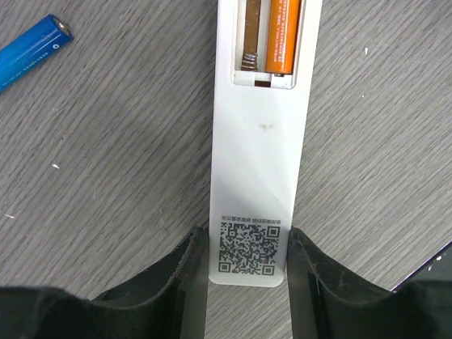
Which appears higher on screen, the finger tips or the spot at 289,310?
The finger tips.

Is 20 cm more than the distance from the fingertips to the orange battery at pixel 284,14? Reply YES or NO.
YES.

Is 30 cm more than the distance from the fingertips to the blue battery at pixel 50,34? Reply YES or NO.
YES.

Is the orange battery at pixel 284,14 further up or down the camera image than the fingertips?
Up.

